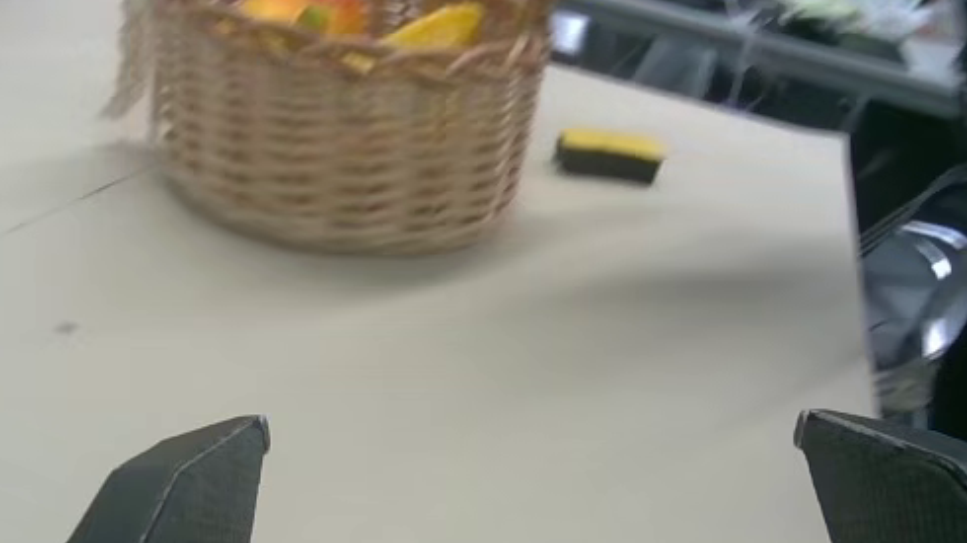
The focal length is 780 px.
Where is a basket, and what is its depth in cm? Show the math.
Position in the image: (338, 145)
Opposite edges: (155, 66), (527, 129)
Span in the image = sqrt((527 - 155)^2 + (129 - 66)^2) = 377 px
Actual span ≈ 16.5 cm
Distance = focal length * actual span / span in the image = 780 * 16.5 / 377 = 34.1 cm
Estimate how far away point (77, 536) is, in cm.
6.7
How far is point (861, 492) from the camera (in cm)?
8.7
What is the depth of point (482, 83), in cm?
31.7
